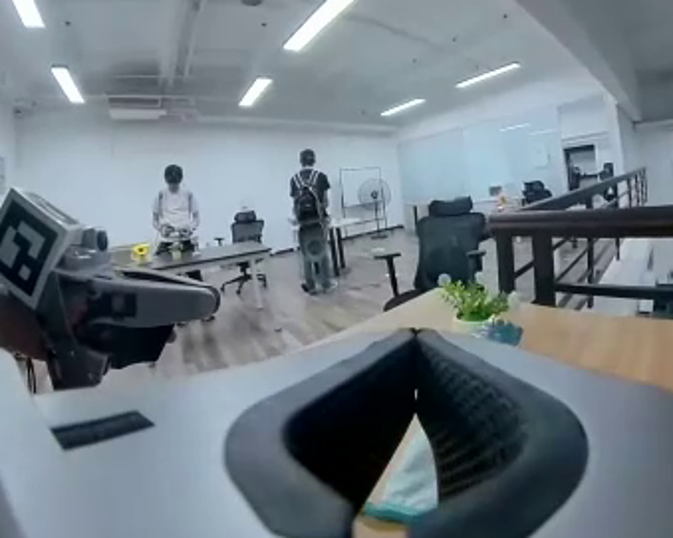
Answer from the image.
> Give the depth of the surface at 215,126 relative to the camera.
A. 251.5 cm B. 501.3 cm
B. 501.3 cm
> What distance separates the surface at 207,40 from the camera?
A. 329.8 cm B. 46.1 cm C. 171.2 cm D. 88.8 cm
A. 329.8 cm
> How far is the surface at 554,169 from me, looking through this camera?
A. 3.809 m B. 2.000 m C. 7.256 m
A. 3.809 m
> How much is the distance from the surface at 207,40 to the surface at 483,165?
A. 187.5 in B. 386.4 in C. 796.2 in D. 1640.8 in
A. 187.5 in
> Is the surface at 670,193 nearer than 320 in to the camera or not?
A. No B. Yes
B. Yes
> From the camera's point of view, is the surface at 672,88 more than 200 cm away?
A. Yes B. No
A. Yes
